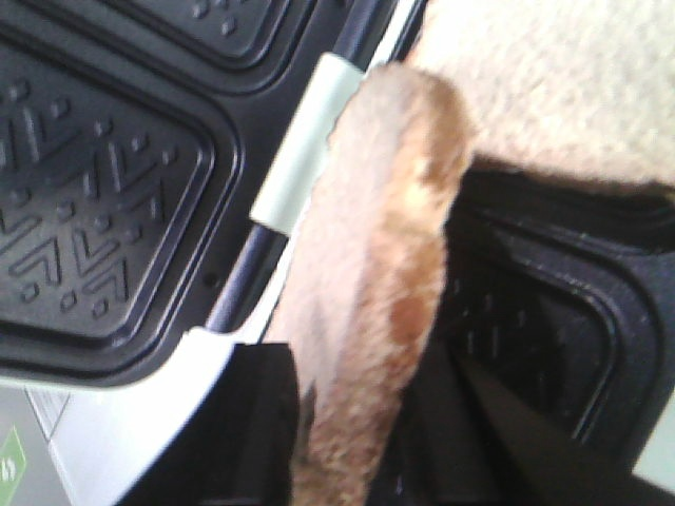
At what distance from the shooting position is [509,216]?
0.163 m

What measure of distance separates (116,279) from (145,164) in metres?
0.045

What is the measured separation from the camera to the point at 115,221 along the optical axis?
0.632 ft

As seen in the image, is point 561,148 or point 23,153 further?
point 23,153

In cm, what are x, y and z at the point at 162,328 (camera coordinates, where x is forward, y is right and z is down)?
(21.0, -6.9, 3.5)

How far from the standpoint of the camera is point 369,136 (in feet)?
0.375

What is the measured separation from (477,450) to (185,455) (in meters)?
0.049

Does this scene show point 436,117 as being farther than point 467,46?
No

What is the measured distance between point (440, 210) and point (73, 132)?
5.49 inches

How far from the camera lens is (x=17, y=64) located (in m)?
0.163

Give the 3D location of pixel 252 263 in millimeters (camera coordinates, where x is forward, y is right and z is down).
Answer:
(219, -34, 9)

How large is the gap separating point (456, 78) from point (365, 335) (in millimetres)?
101

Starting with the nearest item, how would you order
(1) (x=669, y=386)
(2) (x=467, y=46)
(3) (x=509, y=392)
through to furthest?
(3) (x=509, y=392)
(1) (x=669, y=386)
(2) (x=467, y=46)

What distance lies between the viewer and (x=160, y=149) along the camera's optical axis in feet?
0.632

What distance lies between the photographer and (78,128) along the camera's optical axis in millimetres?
178

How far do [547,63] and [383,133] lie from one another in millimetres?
70

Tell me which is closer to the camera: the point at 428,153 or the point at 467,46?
the point at 428,153

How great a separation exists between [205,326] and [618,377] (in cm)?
15.3

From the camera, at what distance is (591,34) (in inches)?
5.50

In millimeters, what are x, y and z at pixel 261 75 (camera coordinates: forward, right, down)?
(204, -29, -65)

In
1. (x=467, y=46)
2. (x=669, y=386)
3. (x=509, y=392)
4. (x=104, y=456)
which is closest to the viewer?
(x=509, y=392)

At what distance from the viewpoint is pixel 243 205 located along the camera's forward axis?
0.212 meters

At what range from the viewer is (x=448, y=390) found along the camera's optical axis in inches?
4.09
